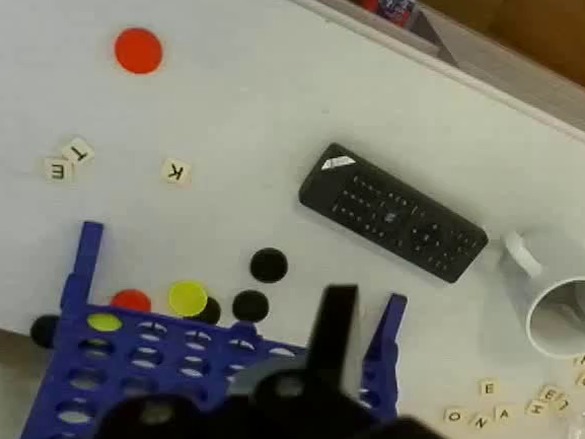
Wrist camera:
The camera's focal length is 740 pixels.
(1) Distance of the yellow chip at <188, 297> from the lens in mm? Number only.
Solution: 665
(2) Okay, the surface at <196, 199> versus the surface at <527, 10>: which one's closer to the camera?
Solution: surface at <196, 199>
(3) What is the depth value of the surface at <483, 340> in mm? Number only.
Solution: 702
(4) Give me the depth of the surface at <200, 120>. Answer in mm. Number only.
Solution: 592
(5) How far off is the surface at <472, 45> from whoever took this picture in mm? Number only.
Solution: 1085
